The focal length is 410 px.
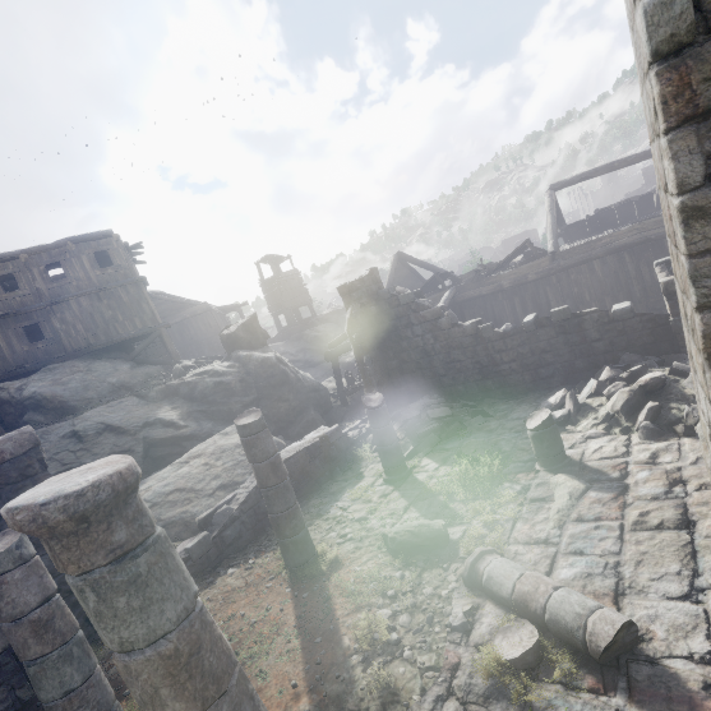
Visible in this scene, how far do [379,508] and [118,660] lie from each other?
295 inches

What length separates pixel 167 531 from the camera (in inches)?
424

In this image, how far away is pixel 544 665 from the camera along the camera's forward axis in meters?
4.28

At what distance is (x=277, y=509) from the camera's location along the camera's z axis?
7.30 metres

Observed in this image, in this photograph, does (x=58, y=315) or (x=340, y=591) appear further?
(x=58, y=315)

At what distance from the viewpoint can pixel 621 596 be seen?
4745mm

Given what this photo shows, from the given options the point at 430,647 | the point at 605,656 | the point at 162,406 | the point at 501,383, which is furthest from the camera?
the point at 162,406

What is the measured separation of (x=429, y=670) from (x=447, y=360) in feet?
35.0

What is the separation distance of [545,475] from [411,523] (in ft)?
9.64

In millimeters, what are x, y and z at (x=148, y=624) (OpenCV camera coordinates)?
(-1094, 1433, 2143)

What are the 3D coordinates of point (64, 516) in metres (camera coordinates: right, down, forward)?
(-1.38, 0.77, 1.95)

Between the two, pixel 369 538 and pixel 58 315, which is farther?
pixel 58 315

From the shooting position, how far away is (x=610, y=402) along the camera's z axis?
9008mm

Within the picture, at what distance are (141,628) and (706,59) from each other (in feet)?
13.9

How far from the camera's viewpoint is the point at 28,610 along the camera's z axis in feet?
14.3

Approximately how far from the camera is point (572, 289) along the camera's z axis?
17.2 meters

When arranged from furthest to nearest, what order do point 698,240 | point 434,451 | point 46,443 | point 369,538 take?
point 46,443 > point 434,451 > point 369,538 > point 698,240

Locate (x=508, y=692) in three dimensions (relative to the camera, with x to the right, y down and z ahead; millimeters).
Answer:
(1639, 3601, 4171)

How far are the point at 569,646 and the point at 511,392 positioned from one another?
9822 mm

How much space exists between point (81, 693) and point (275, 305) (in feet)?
145

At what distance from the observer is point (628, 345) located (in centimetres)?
1139

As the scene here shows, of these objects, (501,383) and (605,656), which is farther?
(501,383)

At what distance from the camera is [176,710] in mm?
2177
